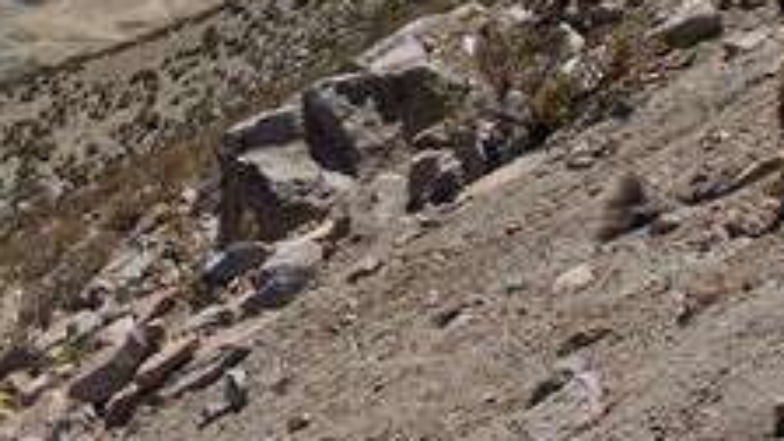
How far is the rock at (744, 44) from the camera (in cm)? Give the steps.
Endpoints: (723, 51), (771, 33)
Real span ≈ 32.4 cm
Apparent span = sqrt((771 - 723)^2 + (51 - 33)^2) = 51 px
Focal length ≈ 1550 px
Depth = focal length * real span / apparent span = 1550 * 32.4 / 51 = 984.7 cm
